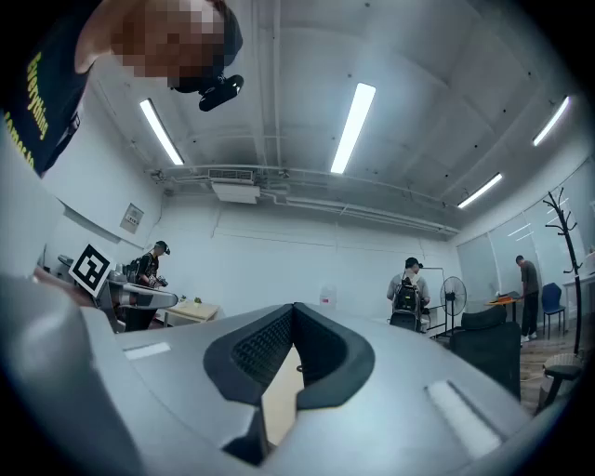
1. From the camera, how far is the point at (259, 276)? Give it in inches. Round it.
It's about 96 inches away.
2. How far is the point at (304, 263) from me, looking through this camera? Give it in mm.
2608 millimeters.
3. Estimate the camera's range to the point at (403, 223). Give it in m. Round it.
Somewhere near 2.70 meters.
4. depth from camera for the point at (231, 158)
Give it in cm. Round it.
About 255 centimeters from the camera.
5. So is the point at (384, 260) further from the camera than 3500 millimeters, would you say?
No.
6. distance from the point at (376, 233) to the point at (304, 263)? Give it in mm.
Just about 1835 millimeters.
